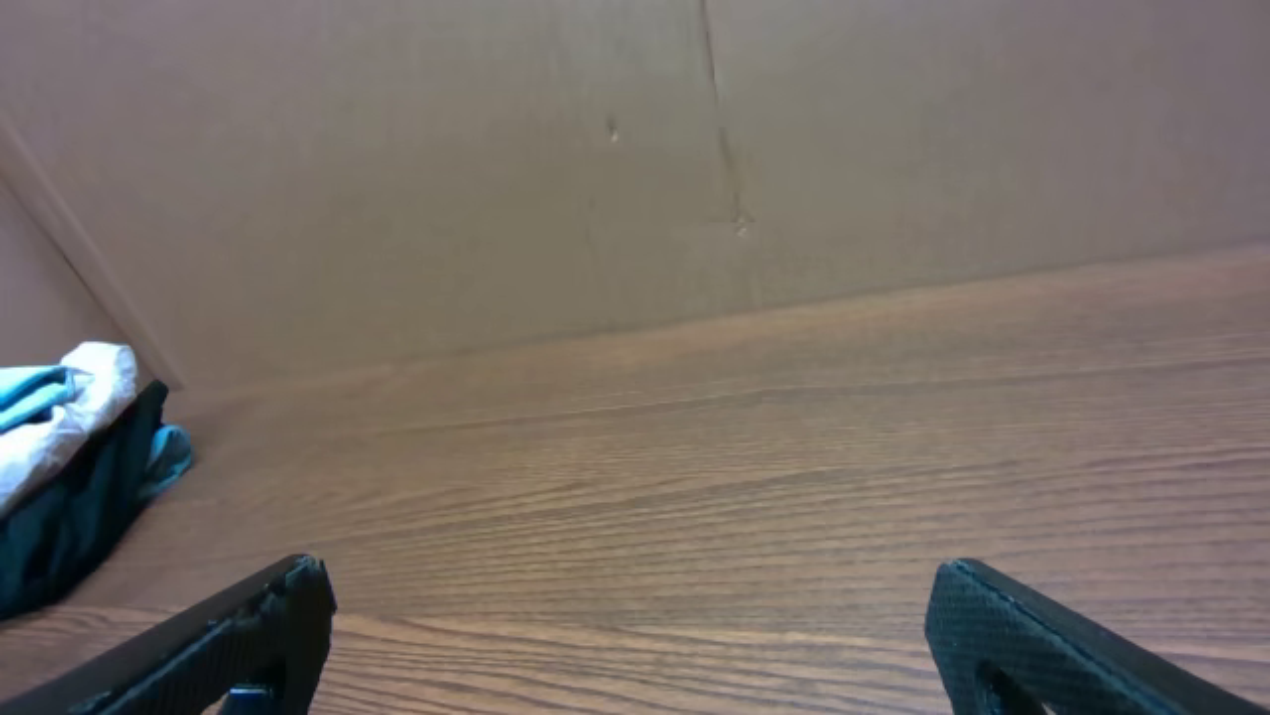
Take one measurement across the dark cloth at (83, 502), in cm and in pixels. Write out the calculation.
True size ~ 7.3 cm
Edge pixels: (58, 474), (117, 540)
Apparent size = sqrt((117 - 58)**2 + (540 - 474)**2) = 89 px
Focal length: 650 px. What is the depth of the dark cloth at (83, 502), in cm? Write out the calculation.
Depth = focal length * true size / apparent size = 650 * 7.3 / 89 = 53.3 cm
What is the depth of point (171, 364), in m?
0.895
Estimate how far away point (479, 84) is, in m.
0.604
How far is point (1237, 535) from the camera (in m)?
0.283
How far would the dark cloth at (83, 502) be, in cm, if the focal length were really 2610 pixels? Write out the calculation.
Depth = focal length * true size / apparent size = 2610 * 7.3 / 89 = 214.1 cm
